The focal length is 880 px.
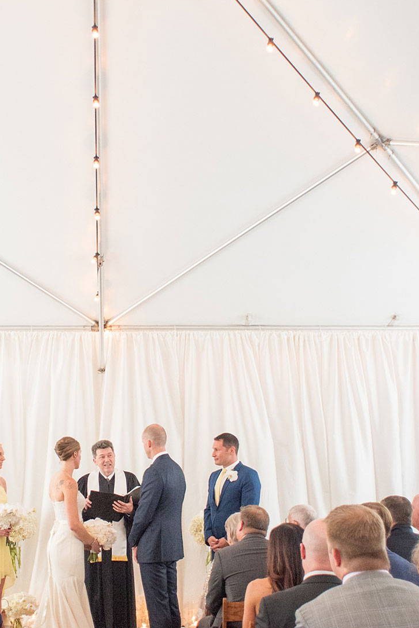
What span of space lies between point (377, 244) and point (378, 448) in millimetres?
2552

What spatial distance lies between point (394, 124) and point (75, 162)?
2.43 m

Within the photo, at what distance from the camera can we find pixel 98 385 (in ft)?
30.8

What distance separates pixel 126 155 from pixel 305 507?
118 inches

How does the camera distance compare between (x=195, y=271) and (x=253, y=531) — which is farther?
(x=195, y=271)

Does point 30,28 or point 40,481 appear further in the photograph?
point 40,481

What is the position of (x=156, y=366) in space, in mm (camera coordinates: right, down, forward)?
(-576, 560, 9439)

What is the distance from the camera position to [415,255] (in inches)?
336

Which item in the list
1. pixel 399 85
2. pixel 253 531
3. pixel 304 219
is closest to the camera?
pixel 253 531

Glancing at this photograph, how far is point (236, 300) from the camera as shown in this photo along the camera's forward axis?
9.13 m

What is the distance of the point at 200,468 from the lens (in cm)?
933

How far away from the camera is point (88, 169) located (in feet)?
23.1

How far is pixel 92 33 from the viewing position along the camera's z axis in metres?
5.73

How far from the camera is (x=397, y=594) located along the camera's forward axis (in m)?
2.81

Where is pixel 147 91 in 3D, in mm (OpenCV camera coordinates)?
(-444, -1580, 6260)

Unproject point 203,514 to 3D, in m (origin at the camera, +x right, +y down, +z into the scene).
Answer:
(-0.07, 1.83, 8.11)

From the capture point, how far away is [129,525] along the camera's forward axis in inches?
316

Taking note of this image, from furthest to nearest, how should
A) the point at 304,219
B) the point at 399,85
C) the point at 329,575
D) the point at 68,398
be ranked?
the point at 68,398 > the point at 304,219 > the point at 399,85 > the point at 329,575

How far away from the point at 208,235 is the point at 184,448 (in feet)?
8.26

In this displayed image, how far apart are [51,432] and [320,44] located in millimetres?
5062

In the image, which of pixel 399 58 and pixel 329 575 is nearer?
pixel 329 575

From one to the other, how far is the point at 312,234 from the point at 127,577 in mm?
3526

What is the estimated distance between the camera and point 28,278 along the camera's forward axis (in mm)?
8466
